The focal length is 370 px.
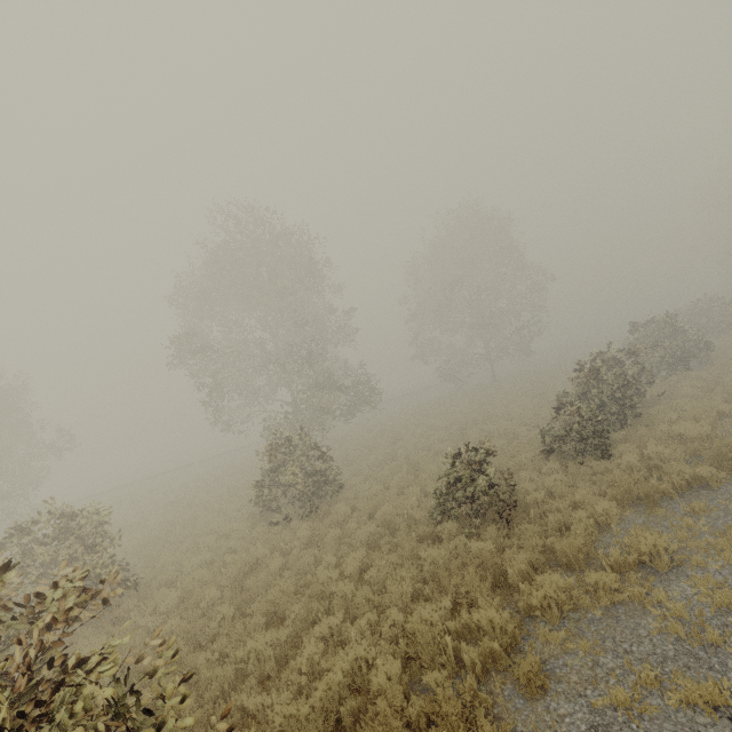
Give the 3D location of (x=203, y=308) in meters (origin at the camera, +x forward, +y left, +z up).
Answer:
(24.77, 11.03, 3.91)

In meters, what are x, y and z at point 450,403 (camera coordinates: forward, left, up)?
(31.70, -7.28, -3.22)

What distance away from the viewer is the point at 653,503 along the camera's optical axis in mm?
8266

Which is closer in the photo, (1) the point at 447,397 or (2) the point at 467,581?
(2) the point at 467,581

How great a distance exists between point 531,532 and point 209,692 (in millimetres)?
6887

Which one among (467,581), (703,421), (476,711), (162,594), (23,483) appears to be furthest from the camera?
(23,483)

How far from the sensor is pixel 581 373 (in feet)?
45.7

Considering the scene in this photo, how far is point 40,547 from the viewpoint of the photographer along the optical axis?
991cm

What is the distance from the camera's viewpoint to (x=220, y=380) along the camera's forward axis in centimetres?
2355

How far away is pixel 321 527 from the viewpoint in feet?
38.3

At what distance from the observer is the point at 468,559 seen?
25.2ft

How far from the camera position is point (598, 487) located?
9602 millimetres

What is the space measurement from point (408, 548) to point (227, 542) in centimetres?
796

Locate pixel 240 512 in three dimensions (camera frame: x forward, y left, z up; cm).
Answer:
(1692, 579, -680)

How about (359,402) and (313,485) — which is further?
(359,402)

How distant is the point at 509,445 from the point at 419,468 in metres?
4.06

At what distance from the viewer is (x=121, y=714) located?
11.2 feet

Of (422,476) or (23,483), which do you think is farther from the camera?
(23,483)

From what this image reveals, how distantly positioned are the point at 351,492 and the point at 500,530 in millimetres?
6871

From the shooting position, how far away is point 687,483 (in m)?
8.87

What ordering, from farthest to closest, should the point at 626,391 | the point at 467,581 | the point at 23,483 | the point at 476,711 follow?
the point at 23,483 → the point at 626,391 → the point at 467,581 → the point at 476,711

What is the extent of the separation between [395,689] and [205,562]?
9340 mm
